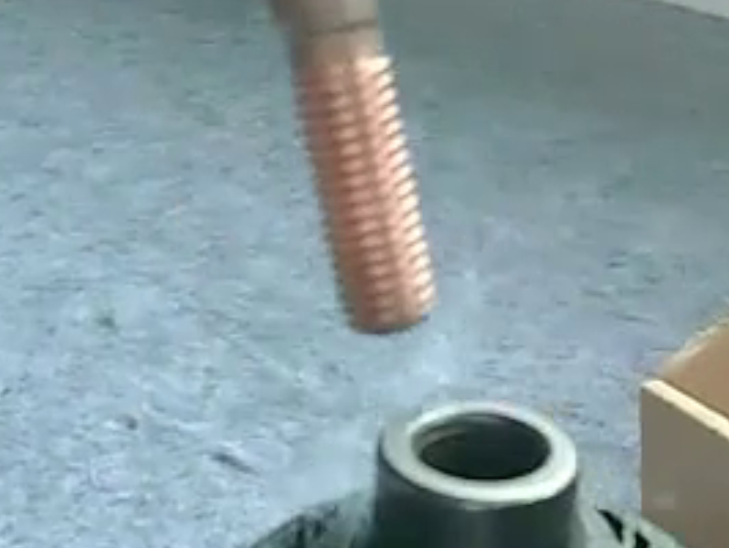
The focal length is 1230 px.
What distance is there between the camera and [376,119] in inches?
4.59

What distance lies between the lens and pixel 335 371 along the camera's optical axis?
0.365m

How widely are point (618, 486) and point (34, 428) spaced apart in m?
0.164

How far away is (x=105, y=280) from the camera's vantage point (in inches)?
16.77

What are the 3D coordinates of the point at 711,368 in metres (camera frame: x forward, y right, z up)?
(0.273, 0.078, -0.021)

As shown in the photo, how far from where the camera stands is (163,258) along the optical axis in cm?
43.4

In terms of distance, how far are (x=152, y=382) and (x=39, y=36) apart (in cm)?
30.9

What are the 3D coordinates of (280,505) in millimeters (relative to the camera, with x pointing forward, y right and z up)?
(319, -21, -59)

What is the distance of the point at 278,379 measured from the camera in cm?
36.5

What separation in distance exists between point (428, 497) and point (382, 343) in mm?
267

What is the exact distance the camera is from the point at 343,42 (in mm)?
113

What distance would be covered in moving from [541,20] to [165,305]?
25.6cm

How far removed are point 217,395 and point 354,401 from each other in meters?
0.040

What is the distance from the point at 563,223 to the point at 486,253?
0.032m

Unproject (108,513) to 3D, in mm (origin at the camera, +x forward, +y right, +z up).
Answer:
(327, -64, -61)

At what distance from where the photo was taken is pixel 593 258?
1.306 ft

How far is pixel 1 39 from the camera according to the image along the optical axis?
63.1 centimetres

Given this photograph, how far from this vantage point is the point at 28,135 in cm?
53.4
